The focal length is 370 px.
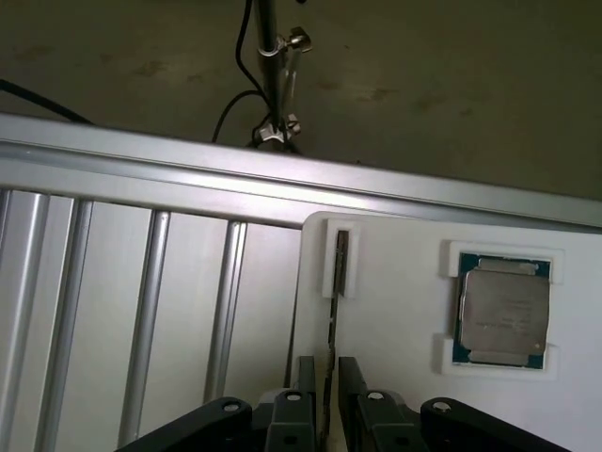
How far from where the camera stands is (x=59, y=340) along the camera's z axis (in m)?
0.185

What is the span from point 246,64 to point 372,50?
38.1 cm

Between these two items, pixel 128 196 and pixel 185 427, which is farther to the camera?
pixel 128 196

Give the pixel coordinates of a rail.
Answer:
(282, 180)

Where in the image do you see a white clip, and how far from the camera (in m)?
(340, 266), 0.167 m

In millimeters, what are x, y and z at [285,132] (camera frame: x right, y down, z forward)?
(-27, -176, 666)

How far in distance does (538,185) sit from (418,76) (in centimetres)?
48.3

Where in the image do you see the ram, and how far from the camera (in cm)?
[332, 319], 17.9 cm

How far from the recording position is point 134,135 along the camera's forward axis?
19.2cm

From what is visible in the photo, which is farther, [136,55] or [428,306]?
[136,55]

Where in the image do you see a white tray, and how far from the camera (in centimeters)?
[395, 377], 18.4 centimeters

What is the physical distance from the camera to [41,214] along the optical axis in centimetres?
18.7

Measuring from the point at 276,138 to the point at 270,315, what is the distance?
526 millimetres

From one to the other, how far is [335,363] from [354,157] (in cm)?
94.2

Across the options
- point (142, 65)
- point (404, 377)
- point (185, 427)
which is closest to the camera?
point (185, 427)

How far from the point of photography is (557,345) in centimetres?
18.8

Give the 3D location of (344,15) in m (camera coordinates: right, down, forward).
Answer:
(0.134, -0.649, 1.110)

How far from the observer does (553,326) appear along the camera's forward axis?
18.9 cm

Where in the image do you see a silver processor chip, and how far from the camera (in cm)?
[504,311], 17.6 cm

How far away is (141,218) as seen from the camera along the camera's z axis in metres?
0.190

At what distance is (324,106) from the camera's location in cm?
108.3

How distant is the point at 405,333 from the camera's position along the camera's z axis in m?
0.186
